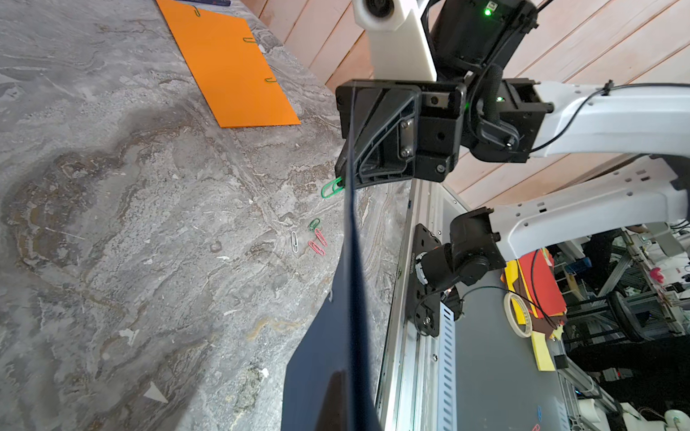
The spot at pixel (465, 294) has a depth from the camera of 58 centimetres.
The spot at pixel (417, 419) has a depth from the camera of 38 centimetres.
The distance of the spot at pixel (641, 414) from the spot at pixel (678, 207) is about 83 centimetres.
Of the spot at pixel (410, 134) and the spot at pixel (641, 414), the more remote from the camera is the spot at pixel (641, 414).
The spot at pixel (331, 105) is at a depth of 58 centimetres.
The distance from the camera to the spot at pixel (678, 207) comes out to 33 centimetres.
